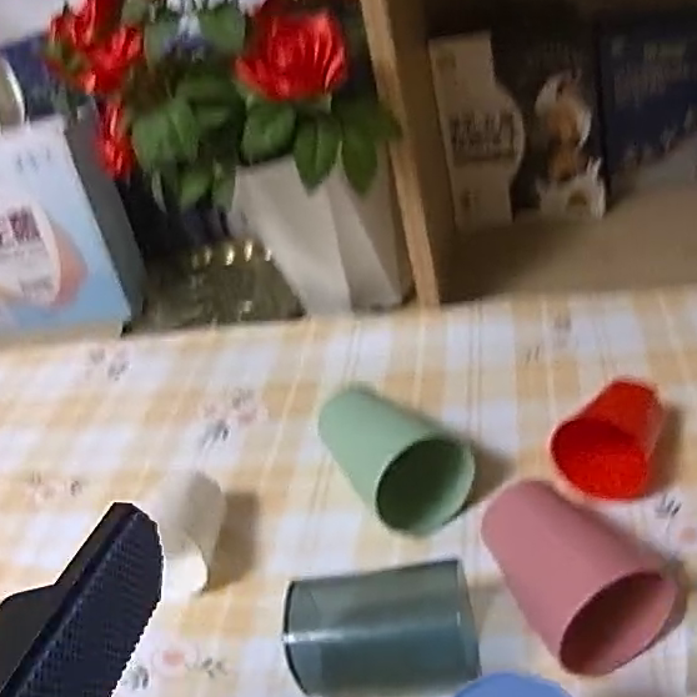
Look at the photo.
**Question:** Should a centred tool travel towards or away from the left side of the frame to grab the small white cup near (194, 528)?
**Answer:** Towards.

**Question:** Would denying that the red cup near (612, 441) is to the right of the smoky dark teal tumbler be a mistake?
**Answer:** Yes.

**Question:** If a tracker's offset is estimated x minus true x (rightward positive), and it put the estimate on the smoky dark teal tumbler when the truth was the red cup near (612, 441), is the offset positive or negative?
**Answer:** Negative.

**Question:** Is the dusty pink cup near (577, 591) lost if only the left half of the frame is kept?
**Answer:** Yes.

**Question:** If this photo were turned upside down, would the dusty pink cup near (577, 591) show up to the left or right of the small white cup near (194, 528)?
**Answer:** Left.

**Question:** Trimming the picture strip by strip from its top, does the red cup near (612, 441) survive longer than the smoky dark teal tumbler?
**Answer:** No.

